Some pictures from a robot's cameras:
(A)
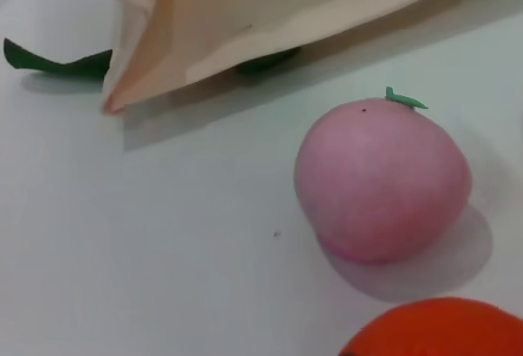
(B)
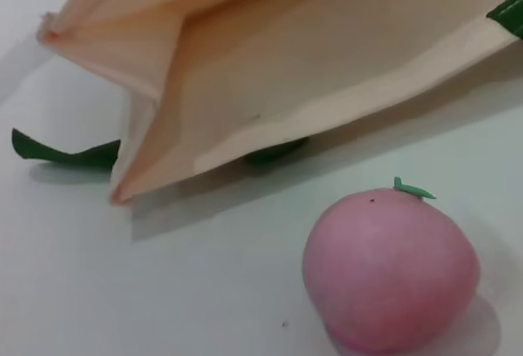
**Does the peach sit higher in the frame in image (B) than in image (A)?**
No.

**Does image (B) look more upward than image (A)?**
Yes.

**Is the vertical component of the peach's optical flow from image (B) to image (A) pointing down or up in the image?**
Up.

